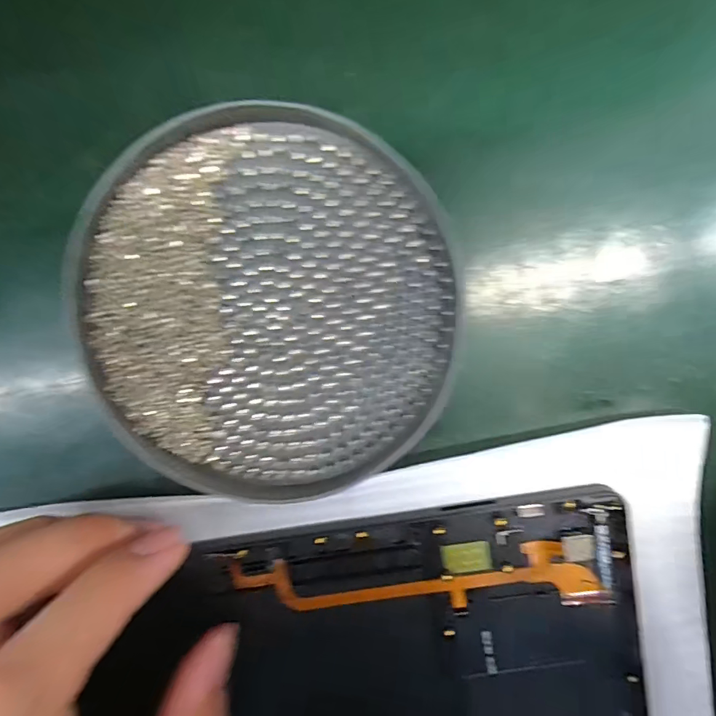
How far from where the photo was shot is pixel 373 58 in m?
0.69

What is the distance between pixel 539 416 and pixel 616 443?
1.01 inches

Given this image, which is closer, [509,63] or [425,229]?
[425,229]

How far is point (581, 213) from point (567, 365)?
0.72 meters

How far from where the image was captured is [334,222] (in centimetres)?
13.3

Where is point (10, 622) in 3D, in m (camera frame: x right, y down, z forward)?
(-0.090, 0.069, 0.113)

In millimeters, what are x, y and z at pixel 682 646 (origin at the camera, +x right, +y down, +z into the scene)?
(114, 101, 153)

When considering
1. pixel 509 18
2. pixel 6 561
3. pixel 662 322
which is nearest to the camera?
pixel 6 561

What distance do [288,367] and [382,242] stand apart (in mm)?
49

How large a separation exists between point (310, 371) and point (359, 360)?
16mm

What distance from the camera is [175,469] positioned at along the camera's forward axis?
133 millimetres

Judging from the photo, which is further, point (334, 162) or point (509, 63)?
point (509, 63)

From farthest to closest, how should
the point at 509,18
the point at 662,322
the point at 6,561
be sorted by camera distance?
the point at 509,18, the point at 662,322, the point at 6,561

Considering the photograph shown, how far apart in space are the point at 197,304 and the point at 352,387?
54mm

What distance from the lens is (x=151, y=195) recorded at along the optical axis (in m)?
0.13

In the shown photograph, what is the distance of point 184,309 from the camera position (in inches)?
5.23

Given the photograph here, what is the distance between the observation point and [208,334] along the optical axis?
13.7 cm

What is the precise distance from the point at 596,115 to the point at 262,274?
78.7 cm

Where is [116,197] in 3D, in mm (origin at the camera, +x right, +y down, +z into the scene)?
(-71, -47, 127)

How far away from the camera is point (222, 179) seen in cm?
13.1

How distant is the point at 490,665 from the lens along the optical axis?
0.16 metres

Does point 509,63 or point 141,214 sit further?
point 509,63

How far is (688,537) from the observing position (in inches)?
5.84
